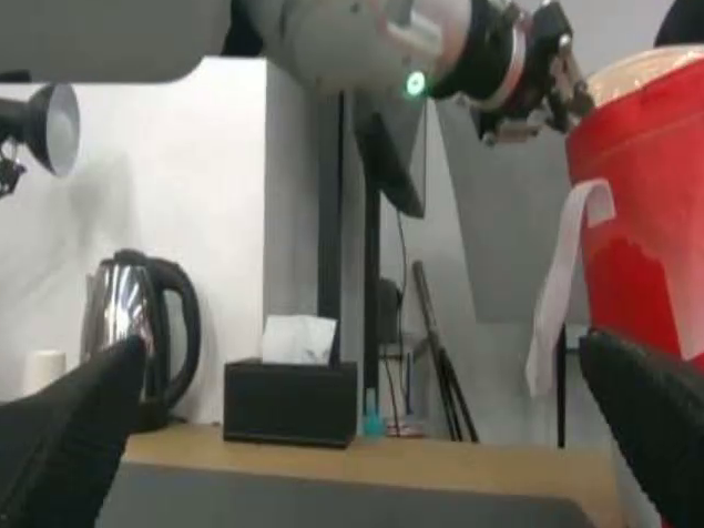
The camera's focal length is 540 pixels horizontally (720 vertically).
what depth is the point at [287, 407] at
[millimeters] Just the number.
817
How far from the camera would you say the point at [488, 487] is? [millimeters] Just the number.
643
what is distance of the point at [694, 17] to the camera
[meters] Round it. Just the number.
1.12
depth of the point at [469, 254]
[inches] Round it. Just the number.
78
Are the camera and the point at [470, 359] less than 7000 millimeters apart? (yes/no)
yes
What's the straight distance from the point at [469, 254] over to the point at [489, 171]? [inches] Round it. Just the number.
11
